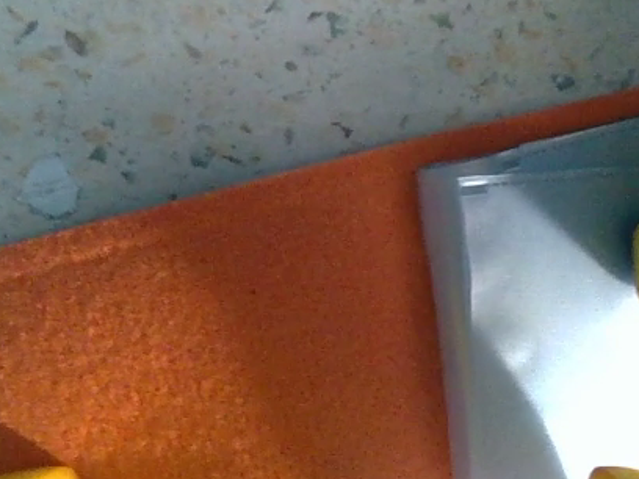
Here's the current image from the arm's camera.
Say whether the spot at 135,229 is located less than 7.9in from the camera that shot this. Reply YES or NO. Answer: YES
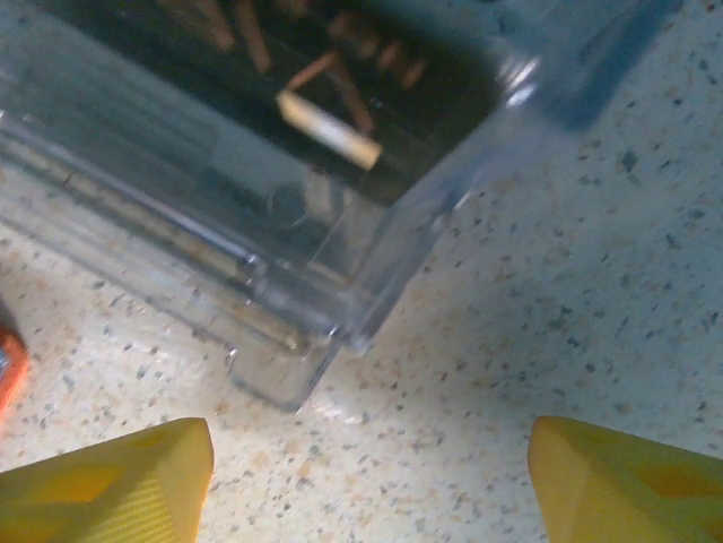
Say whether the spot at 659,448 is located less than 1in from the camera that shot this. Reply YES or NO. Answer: NO
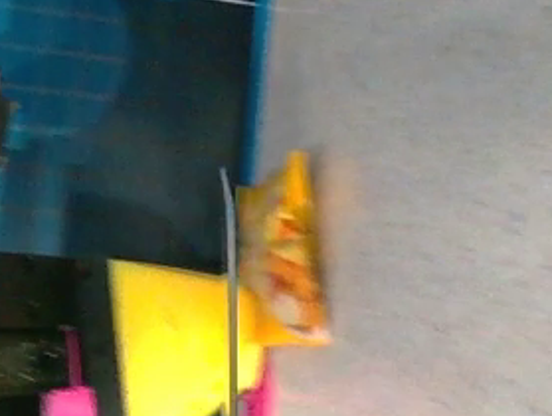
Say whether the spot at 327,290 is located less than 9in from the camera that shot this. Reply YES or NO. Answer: NO
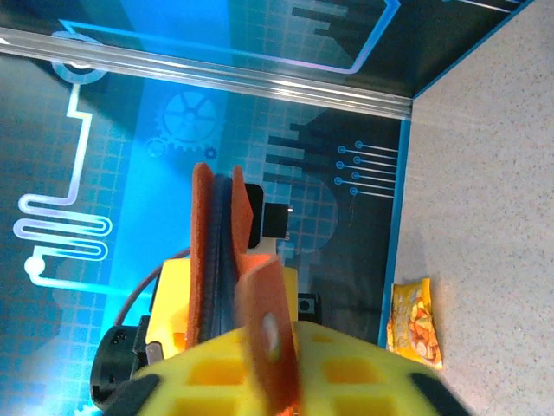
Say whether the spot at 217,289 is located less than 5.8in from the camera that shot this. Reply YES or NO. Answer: YES
